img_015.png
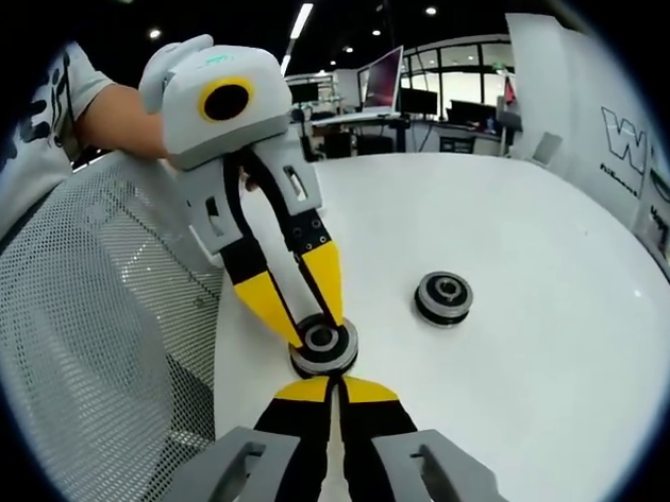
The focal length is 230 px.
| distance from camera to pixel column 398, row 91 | 518 mm |
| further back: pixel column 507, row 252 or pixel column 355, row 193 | pixel column 355, row 193 |
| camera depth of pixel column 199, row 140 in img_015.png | 82 mm |
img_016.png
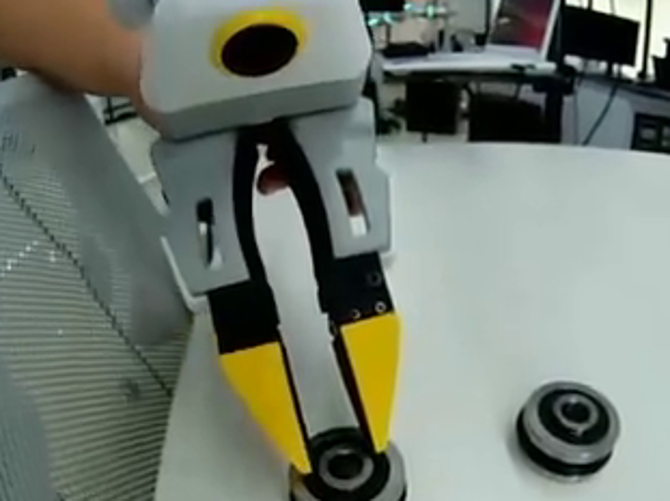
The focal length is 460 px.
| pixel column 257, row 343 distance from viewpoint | 144 mm |
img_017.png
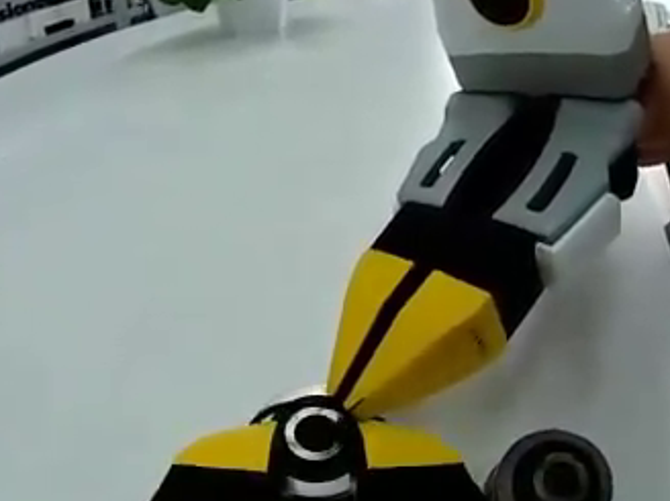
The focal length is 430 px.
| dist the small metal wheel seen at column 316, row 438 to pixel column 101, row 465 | 83 mm |
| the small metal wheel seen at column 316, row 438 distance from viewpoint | 124 mm |
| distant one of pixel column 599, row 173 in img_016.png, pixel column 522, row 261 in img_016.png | pixel column 599, row 173 in img_016.png |
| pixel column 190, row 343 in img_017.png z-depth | 177 mm |
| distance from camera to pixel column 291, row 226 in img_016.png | 369 mm |
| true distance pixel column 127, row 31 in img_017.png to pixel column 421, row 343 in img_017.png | 1245 mm |
